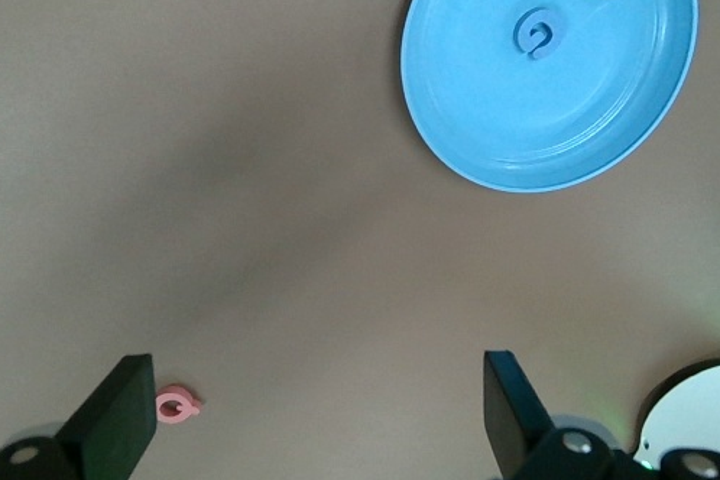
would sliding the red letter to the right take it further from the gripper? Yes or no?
no
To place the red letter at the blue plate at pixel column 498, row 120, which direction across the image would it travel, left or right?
right
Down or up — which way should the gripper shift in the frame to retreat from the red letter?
up
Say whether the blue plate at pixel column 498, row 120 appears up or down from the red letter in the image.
up
